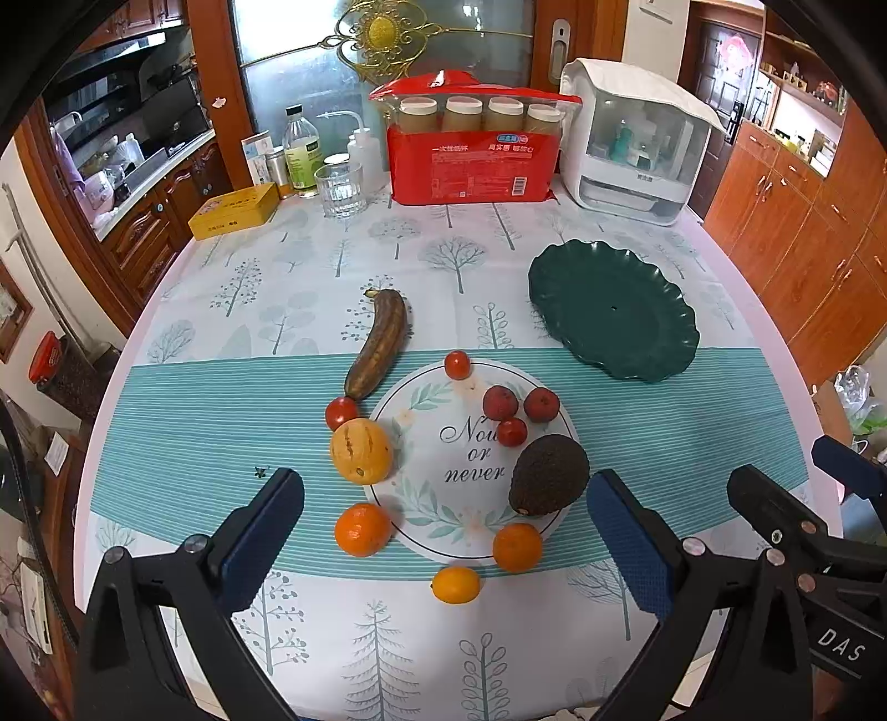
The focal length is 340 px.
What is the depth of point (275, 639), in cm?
20.3
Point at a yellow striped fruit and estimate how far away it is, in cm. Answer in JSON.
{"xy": [361, 451], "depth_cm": 25.3}
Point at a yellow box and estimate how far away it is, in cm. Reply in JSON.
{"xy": [236, 211], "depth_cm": 50.6}
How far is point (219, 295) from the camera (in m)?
0.43
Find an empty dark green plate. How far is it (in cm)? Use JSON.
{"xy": [613, 308], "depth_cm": 39.9}
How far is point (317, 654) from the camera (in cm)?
20.0
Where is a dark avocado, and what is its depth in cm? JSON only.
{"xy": [547, 475], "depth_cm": 24.6}
